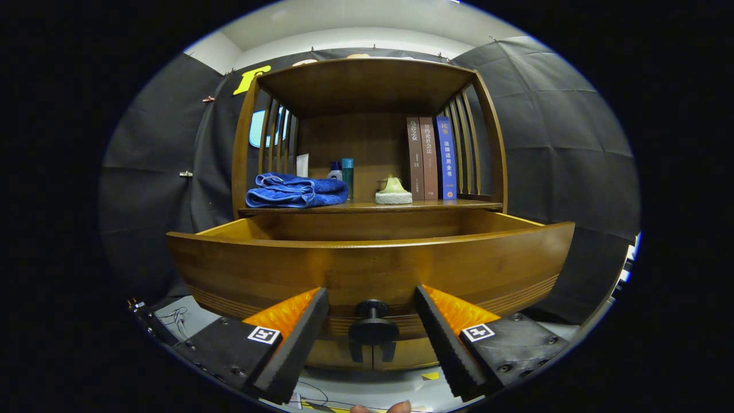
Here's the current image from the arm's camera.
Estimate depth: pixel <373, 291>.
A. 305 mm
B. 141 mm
B.
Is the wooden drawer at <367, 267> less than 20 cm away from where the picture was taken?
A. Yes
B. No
A.
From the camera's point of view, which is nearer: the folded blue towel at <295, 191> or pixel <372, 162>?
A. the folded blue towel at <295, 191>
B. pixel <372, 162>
A.
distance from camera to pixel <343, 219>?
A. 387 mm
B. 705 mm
A.
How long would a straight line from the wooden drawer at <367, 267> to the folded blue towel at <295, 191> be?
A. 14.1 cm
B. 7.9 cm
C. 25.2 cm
C.
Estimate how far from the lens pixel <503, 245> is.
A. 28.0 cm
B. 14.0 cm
B.
